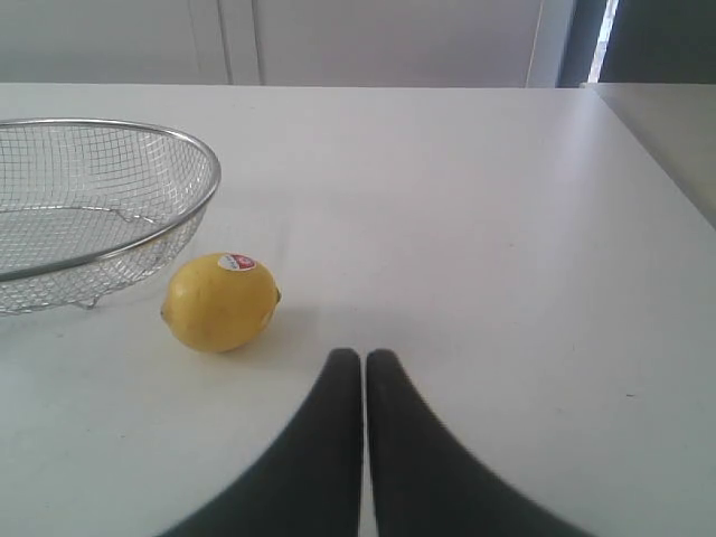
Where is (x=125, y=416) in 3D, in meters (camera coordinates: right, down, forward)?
(-0.129, 0.095, 0.310)

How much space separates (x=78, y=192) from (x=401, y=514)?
0.494 meters

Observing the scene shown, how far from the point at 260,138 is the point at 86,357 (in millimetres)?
336

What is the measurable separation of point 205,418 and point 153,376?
48mm

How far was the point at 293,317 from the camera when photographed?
381 millimetres

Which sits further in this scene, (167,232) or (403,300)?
(403,300)

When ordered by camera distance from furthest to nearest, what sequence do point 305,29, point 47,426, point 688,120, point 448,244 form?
point 305,29 > point 688,120 > point 448,244 > point 47,426

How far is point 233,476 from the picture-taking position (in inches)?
11.14

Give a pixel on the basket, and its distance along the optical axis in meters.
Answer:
(207, 185), 0.393 meters

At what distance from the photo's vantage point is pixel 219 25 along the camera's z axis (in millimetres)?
1116

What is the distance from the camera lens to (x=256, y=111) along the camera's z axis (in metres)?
0.678

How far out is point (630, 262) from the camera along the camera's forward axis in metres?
0.453

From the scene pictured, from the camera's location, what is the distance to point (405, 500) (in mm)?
67

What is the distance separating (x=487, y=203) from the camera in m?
0.520

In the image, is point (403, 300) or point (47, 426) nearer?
point (47, 426)

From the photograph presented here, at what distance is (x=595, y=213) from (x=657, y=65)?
563 mm

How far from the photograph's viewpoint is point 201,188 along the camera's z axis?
0.410 meters

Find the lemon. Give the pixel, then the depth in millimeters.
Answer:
[220, 300], 321 millimeters

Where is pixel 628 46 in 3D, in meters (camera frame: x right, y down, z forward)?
(0.463, -0.343, 0.952)
